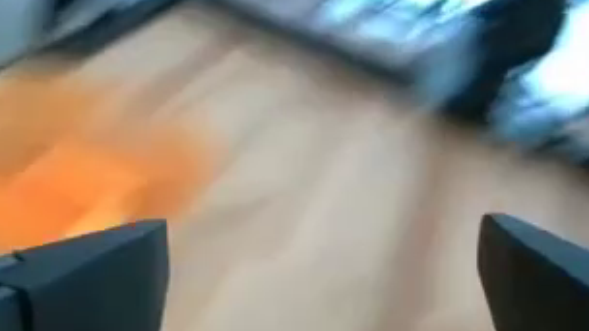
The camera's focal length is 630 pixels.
range to the surface at (x=227, y=82): 598 millimeters
the surface at (x=227, y=82) ↔ the surface at (x=130, y=119) distance: 197 millimeters
the surface at (x=297, y=169) depth from viewpoint: 521 millimeters
the surface at (x=264, y=95) depth beyond the surface at (x=421, y=302): 161 millimeters
the surface at (x=130, y=119) depth value: 413 millimeters
range to the surface at (x=159, y=182): 403 millimeters
the surface at (x=177, y=250) distance from lens: 407 millimeters
